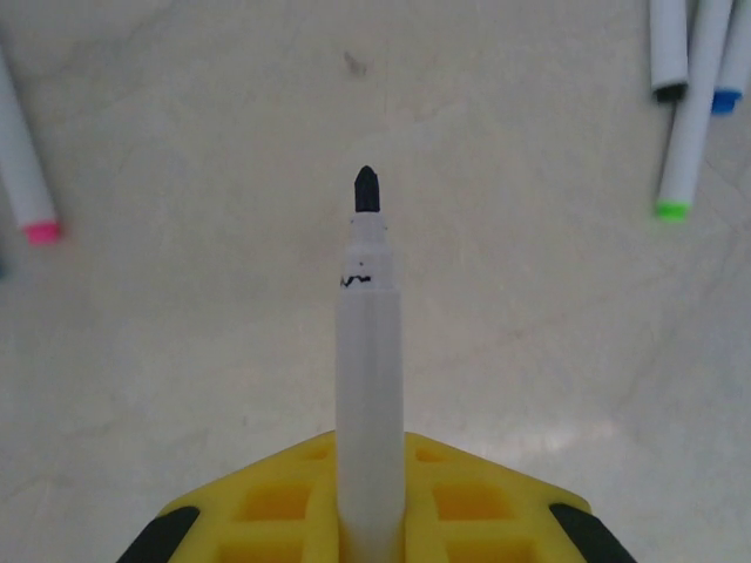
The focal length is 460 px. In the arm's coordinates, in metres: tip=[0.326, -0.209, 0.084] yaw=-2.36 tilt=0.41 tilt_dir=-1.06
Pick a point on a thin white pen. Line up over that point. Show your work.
Thin white pen: at (371, 489)
Spot straight below the gripper: (349, 376)
Error right in the image: about -0.004 m
Error up in the image: about 0.012 m, ignoring height (the point only appears below the landing spot because of the viewpoint)
Image right, in the arm's axes = (cos(yaw), sin(yaw)) = (cos(-2.36), sin(-2.36)) = (-0.710, -0.704)
Image up, in the arm's axes = (-sin(yaw), cos(yaw)) = (0.704, -0.710)
Move = error right * image right + error up * image up = -0.004 * (-0.710, -0.704) + 0.012 * (0.704, -0.710) = (0.011, -0.006) m
Target = tip + move = (0.326, -0.209) + (0.011, -0.006) = (0.337, -0.215) m
Distance to move = sqrt(0.011^2 + (-0.006)^2) = 0.013 m
Lined up to begin with (within 0.02 m)? 0.013 < 0.02, so yes
